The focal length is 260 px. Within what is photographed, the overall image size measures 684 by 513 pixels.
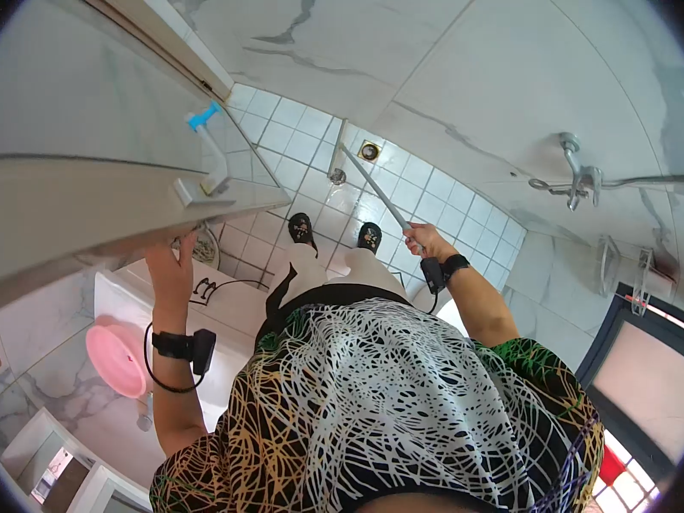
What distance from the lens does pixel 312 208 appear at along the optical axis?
131.3cm

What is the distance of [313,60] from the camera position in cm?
70.0

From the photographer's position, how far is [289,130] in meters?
1.21

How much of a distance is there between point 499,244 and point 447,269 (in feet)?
3.98

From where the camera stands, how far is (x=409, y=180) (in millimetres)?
1315

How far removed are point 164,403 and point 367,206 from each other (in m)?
1.23

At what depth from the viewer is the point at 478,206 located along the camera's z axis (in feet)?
4.46

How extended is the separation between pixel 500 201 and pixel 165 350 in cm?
155.0

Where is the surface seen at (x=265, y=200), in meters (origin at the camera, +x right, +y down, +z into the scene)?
(-0.382, -0.283, 1.268)

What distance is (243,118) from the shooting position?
117.3 cm

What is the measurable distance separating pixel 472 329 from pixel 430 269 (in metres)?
0.14

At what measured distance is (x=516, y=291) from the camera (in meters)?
1.36

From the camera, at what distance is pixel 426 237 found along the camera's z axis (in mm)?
557

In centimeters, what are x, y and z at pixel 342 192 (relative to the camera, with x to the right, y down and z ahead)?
(0.3, -32.4, 131.6)

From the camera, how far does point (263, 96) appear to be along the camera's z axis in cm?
115.0

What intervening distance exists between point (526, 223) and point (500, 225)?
0.17 metres

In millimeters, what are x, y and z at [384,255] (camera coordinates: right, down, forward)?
(222, -5, 1379)

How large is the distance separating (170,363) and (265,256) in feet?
3.48
